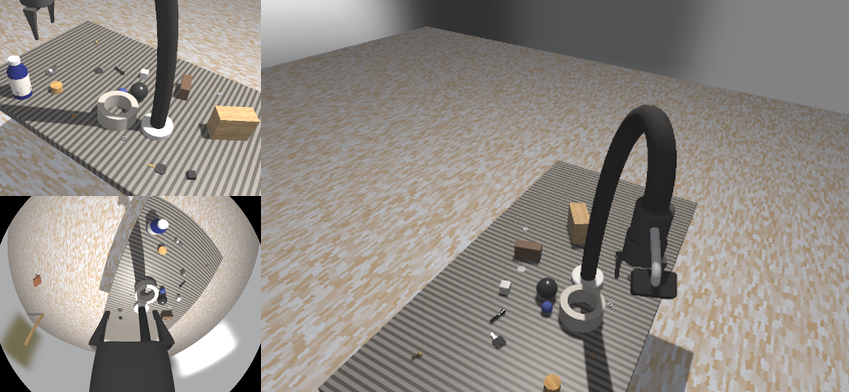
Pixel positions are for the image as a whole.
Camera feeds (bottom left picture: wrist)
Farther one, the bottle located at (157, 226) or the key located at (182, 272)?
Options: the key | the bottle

the key

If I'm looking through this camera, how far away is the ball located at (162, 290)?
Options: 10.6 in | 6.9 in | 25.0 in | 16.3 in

16.3 in

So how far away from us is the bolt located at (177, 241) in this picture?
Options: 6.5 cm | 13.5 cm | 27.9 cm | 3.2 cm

27.9 cm

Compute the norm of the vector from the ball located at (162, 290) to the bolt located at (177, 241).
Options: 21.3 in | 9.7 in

9.7 in

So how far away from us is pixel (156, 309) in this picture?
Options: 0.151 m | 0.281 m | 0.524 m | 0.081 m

0.524 m

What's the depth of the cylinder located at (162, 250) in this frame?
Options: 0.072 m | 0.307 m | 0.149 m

0.307 m

